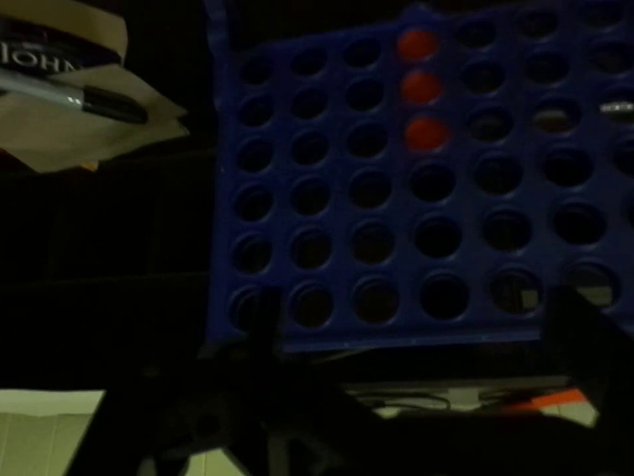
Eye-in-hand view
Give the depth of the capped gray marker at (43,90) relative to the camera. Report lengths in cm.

It's about 36.8cm away.

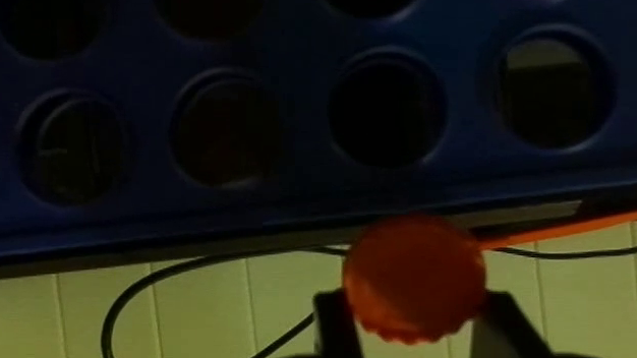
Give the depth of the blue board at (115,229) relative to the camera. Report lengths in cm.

It's about 16.1cm away.

